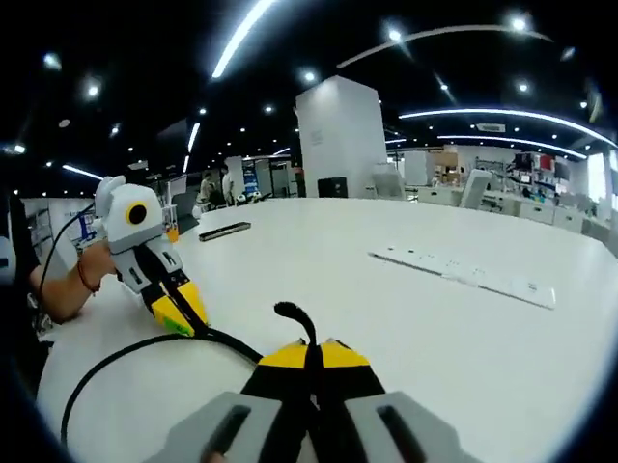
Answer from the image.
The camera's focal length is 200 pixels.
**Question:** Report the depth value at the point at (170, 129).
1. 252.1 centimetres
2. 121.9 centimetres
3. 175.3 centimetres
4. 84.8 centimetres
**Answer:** 2

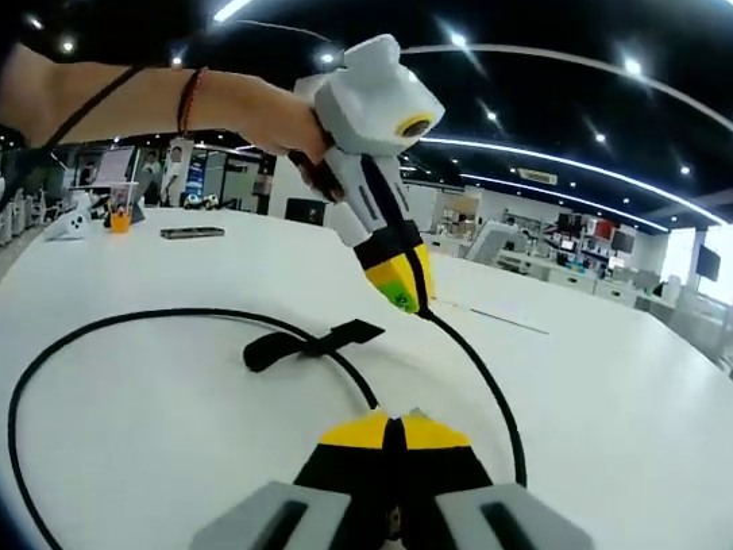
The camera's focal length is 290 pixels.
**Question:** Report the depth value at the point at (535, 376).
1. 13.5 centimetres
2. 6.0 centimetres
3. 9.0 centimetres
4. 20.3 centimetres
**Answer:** 4

